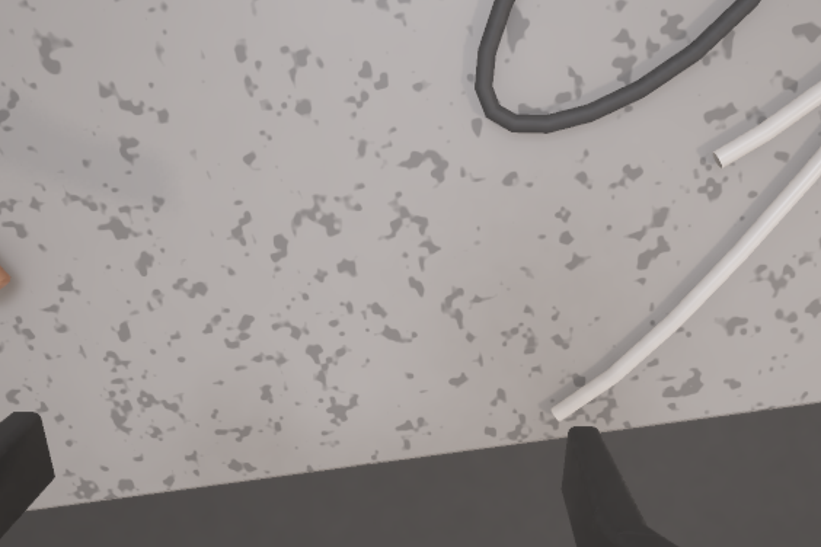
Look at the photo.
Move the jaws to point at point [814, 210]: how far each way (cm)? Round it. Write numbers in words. fifteen centimetres to the right / two centimetres up
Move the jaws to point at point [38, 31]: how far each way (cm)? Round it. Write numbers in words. ten centimetres to the left / eight centimetres up
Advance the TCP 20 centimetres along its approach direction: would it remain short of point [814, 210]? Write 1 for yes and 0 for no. 0
